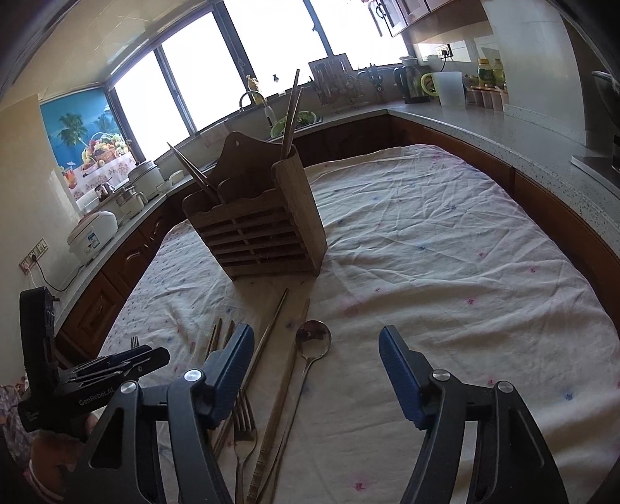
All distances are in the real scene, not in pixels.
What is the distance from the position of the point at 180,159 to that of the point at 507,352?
0.433 m

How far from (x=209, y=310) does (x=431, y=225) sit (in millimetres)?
318

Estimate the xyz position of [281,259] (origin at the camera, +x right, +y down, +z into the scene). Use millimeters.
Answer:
(-40, -7, 287)

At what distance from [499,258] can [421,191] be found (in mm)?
191

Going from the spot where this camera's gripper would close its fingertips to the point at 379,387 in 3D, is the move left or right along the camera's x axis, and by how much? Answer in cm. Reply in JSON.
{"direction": "right", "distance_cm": 4.9}

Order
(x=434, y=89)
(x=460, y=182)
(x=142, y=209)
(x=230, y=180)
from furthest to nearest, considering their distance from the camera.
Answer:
(x=142, y=209)
(x=434, y=89)
(x=460, y=182)
(x=230, y=180)

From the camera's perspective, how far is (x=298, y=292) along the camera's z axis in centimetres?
27.6

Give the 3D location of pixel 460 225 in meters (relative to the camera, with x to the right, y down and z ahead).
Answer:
(0.185, -0.052, 0.260)

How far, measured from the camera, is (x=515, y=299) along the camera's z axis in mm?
161

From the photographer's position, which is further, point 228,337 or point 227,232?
point 227,232

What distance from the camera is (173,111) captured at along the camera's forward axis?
60.01 inches

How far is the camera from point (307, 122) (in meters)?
1.250

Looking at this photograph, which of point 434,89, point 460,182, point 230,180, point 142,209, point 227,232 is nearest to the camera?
point 230,180

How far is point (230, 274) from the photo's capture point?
332 millimetres

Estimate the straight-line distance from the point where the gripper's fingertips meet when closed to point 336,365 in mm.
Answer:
79

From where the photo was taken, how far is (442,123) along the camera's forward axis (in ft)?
1.627

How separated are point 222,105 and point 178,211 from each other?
101.6cm

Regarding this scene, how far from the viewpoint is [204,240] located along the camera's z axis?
295 millimetres

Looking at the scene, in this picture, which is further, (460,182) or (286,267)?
(460,182)

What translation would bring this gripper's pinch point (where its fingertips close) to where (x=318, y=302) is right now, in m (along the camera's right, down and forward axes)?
(0.003, 0.003, 0.123)

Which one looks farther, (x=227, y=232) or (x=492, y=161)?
(x=492, y=161)

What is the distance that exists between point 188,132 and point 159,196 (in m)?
0.793

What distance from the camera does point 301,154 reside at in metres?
1.169

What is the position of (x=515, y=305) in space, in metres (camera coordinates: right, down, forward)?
(0.182, 0.035, 0.157)

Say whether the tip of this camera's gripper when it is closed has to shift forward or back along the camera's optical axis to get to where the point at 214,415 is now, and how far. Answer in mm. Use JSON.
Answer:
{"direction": "back", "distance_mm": 67}

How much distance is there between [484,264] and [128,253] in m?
1.378

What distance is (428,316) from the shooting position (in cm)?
19.1
